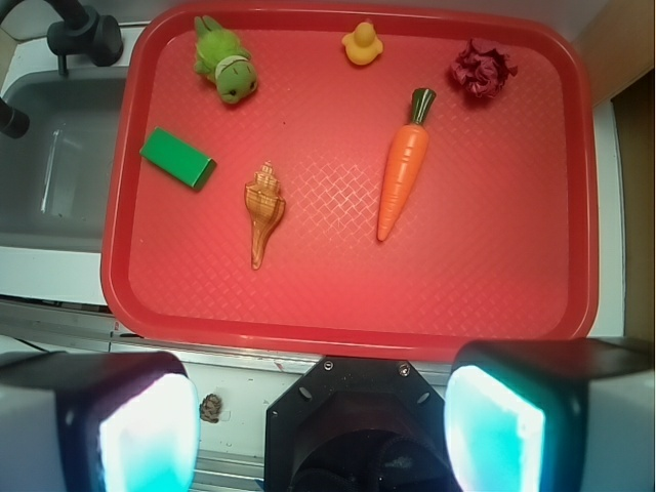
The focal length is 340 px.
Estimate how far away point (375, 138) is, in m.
0.296
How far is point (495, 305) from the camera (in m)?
0.279
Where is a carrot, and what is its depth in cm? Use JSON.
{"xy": [402, 169], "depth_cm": 27.6}
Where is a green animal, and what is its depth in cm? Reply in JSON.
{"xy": [227, 62], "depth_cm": 27.2}
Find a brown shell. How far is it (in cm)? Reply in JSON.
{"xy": [263, 210], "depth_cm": 27.3}
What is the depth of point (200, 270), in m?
0.290
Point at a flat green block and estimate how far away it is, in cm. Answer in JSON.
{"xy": [176, 158], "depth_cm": 28.6}
